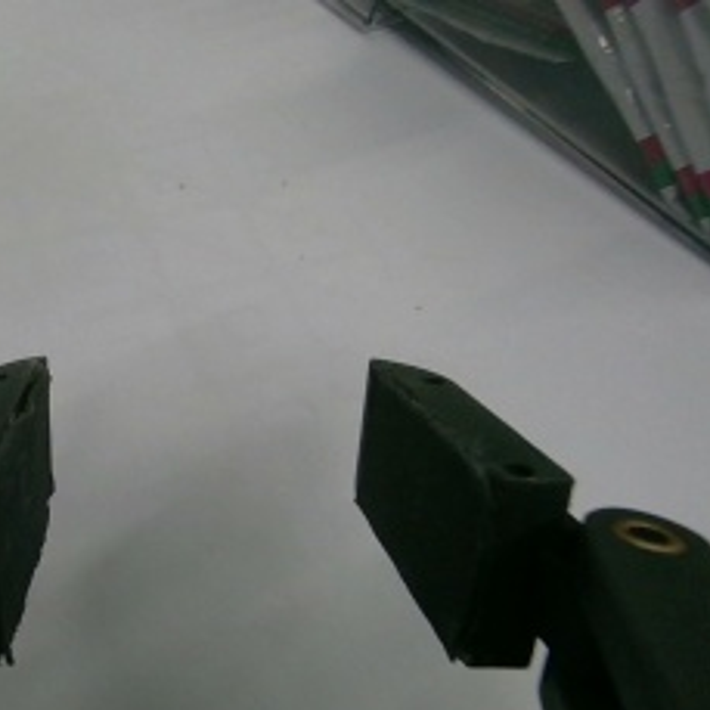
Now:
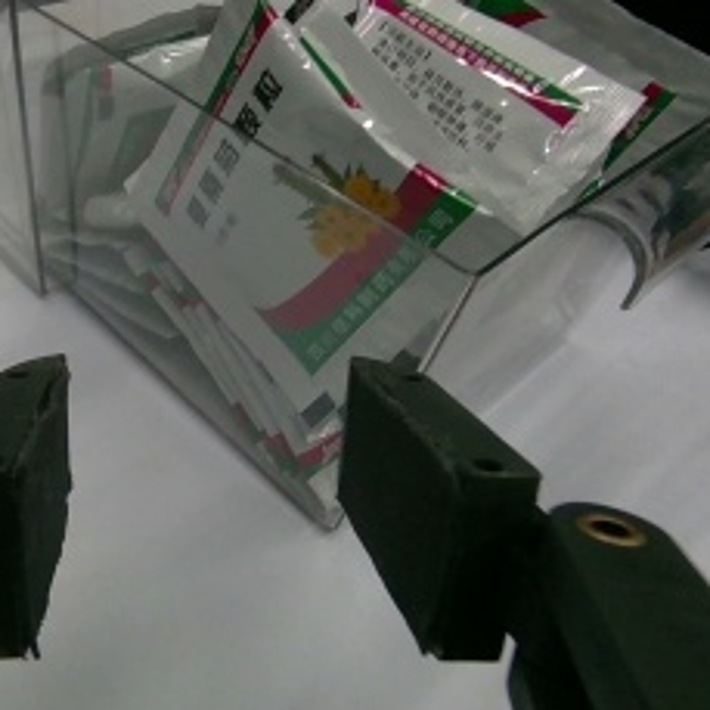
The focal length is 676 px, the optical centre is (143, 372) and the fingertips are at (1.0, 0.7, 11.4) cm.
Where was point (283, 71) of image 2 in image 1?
out of view
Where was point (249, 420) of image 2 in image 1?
[664, 156]
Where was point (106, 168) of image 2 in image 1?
out of view
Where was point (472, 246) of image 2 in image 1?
out of view
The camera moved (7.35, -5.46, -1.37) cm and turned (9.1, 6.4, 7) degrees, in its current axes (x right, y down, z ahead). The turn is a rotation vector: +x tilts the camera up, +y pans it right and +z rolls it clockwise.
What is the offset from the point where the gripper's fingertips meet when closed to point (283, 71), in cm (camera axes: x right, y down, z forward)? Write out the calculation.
In image 1: out of view, so can't triangulate
Estimated depth ≈ 13.8 cm
Right of the camera = (x - centre x) * depth / focal length = (283 - 143) * 13.8 / 676 = 2.9 cm
Down from the camera = (y - centre y) * depth / focal length = (71 - 372) * 13.8 / 676 = -6.1 cm
From the fingertips = (right, down, depth) - fingertips = (2.9, -6.1, 13.8) - (1.0, 0.7, 11.4) = (1.9, -6.8, 2.4) cm
Between the fingers? no
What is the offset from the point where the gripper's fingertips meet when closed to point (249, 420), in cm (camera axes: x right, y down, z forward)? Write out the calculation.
In image 1: (664, 156)
Lens distortion: small
With the camera's turn undone = (664, 156) rotated by (-9.1, -6.4, -7) degrees = (515, 230)
Parallax in x = 515 - 249 = 266 px
Pixels from centre = 515 - 143 = 372 px
Depth = (focal length * move right - pixels from centre * move ahead) / parallax = (676 * 7.35 - 372 * (-1.37)) / 266 = (4968.6 - (-509.64)) / 266 = 5478.24 / 266 = 20.6 cm
Right of the camera = (x - centre x) * depth / focal length = (249 - 143) * 20.6 / 676 = 3.2 cm
Down from the camera = (y - centre y) * depth / focal length = (420 - 372) * 20.6 / 676 = 1.5 cm
From the fingertips = (right, down, depth) - fingertips = (3.2, 1.5, 20.6) - (1.0, 0.7, 11.4) = (2.2, 0.8, 9.2) cm
Between the fingers? no
